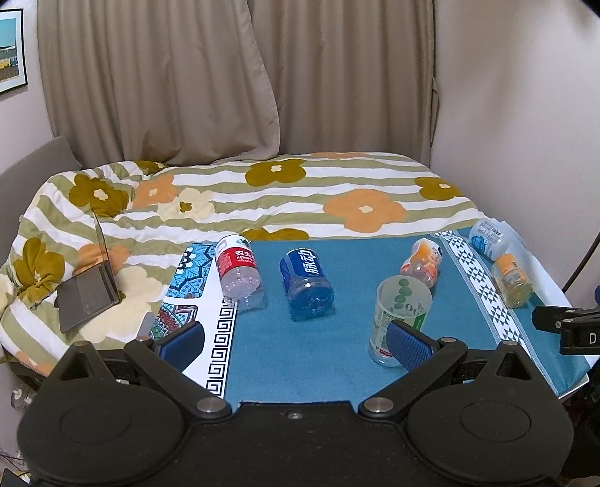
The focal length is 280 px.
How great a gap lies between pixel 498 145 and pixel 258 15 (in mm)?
1222

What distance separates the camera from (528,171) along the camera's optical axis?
0.779 meters

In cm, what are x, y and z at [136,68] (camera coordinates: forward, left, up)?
(110.5, 85.4, 94.4)

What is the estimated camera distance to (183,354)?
0.113 m

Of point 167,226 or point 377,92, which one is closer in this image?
point 167,226

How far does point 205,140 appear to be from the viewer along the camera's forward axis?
1.410 metres

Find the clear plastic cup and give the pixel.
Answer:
[401,315]

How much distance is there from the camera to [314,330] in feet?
1.258

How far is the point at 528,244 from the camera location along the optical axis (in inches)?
32.48

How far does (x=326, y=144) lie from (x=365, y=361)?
139.5cm

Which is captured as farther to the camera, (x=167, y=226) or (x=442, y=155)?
(x=442, y=155)

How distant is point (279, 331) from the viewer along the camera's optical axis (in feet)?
1.258

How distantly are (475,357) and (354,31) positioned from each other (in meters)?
1.585

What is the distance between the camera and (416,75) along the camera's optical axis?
4.216ft

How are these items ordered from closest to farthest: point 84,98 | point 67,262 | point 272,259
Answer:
point 272,259, point 67,262, point 84,98

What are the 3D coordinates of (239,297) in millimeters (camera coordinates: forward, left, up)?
(406, 88, -79)

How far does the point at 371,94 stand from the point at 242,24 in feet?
2.550

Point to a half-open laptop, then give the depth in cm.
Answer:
(91, 288), 69.5 cm

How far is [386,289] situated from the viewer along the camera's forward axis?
304 mm
